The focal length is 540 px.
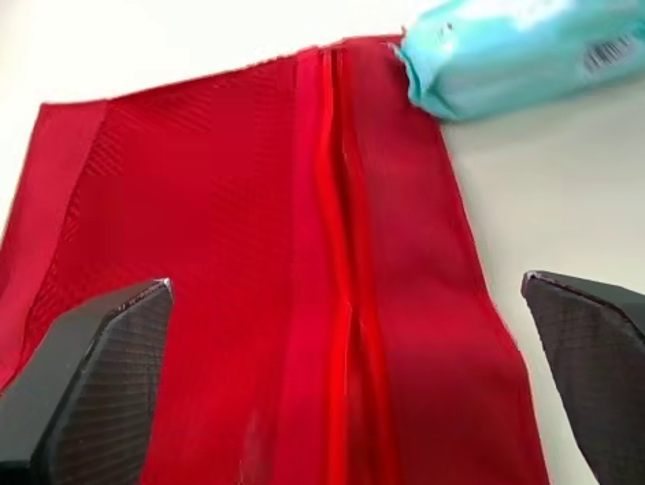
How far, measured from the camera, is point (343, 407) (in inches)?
5.27

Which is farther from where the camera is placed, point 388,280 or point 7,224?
point 7,224

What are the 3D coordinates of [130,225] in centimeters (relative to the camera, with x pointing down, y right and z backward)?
(-0.6, -7.2, -19.9)

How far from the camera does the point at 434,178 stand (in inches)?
7.24

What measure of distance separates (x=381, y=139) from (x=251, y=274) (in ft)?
0.224

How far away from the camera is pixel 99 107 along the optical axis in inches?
10.09

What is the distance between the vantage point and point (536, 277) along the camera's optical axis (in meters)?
0.103

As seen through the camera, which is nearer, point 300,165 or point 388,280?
point 388,280

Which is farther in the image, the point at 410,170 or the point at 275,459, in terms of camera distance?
the point at 410,170

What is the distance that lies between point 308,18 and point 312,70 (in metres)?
0.064

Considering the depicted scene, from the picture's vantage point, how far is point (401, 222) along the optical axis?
0.561 ft

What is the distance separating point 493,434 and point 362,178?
3.56 inches

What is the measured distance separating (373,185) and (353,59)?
0.069m

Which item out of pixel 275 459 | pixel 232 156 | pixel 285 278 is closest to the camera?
pixel 275 459

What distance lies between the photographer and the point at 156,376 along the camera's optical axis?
0.299 feet

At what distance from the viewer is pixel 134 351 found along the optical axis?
0.264 ft

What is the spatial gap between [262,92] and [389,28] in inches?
2.81

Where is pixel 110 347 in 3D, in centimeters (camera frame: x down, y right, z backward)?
(1.4, -2.9, -7.1)

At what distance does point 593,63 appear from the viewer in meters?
0.185

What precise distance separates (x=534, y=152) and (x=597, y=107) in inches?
1.18

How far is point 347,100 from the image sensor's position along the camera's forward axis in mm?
208

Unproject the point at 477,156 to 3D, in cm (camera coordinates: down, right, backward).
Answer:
(-3.0, 5.5, -19.1)

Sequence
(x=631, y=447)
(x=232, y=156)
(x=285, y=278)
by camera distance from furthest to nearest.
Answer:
(x=232, y=156) > (x=285, y=278) > (x=631, y=447)
